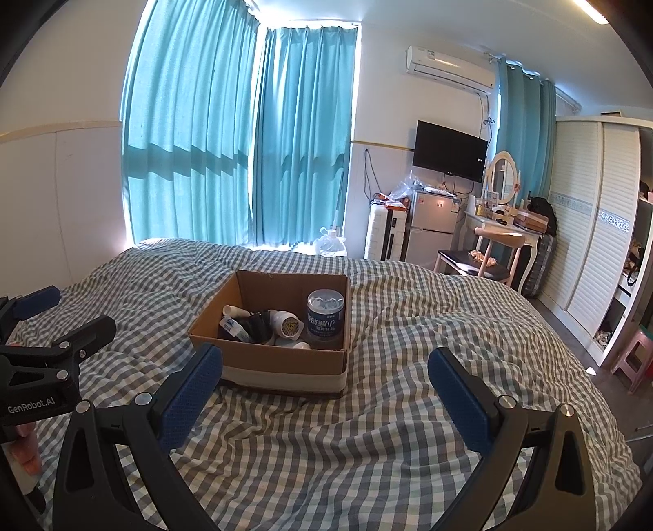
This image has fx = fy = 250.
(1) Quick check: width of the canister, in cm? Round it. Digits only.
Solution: 6
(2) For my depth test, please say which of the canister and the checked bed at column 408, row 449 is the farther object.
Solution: canister
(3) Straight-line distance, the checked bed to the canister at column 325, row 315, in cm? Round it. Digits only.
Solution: 24
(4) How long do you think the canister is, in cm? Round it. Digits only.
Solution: 8
